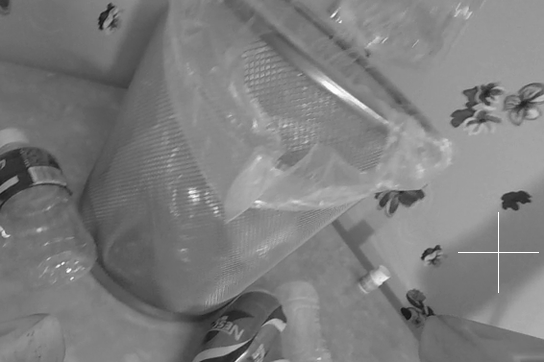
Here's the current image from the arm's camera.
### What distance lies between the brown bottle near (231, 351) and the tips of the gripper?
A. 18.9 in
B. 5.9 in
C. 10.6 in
C.

